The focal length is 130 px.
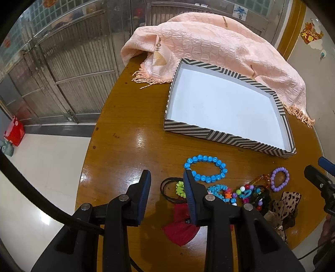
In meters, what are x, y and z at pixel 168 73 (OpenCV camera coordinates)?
(0.002, -0.176, 0.307)

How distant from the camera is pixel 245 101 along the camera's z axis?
0.293 m

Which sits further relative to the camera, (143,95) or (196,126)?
(143,95)

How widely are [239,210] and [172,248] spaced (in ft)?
0.478

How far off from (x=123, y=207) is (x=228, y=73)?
38.7 centimetres

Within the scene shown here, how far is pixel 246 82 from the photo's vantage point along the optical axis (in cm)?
31.2

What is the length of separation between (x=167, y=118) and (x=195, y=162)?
9.6 cm

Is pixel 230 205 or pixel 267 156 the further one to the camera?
pixel 267 156

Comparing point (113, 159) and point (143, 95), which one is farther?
point (143, 95)

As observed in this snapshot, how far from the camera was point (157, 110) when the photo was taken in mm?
261

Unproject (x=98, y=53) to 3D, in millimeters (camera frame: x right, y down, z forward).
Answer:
(-414, -527, 558)

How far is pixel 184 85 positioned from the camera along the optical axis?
0.966 feet

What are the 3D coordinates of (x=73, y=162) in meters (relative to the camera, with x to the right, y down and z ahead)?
(-0.915, 0.212, 0.991)

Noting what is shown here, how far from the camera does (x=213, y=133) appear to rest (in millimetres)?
207

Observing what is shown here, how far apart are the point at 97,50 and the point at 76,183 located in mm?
1086

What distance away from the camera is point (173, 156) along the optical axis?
0.707 ft

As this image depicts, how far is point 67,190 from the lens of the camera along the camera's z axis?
34.20 inches

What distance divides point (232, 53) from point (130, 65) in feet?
1.050

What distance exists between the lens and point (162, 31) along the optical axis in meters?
0.269

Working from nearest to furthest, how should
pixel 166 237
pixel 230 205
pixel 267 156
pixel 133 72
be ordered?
pixel 230 205, pixel 166 237, pixel 267 156, pixel 133 72

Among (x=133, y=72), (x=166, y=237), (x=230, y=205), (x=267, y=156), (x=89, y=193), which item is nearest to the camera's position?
(x=230, y=205)

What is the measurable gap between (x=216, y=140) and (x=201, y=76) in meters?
0.200

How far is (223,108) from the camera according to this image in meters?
0.270
